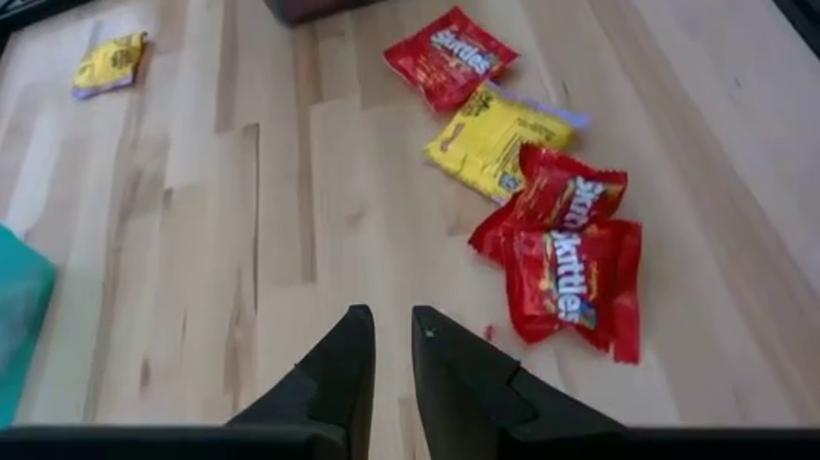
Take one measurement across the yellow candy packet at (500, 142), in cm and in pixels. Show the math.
Real span ≈ 7.2 cm
Endpoints: (465, 183), (536, 102)
Span in the image = √((536 − 465)² + (183 − 102)²) = 108 px
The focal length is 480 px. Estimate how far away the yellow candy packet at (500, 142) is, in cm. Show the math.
Distance = focal length × real span ÷ span in the image = 480 × 7.2 ÷ 108 = 32.0 cm
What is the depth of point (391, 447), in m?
0.258
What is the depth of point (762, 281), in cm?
23.8
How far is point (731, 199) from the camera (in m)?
0.259
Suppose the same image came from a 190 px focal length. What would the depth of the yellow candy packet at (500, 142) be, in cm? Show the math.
Distance = focal length × real span ÷ span in the image = 190 × 7.2 ÷ 108 = 12.7 cm
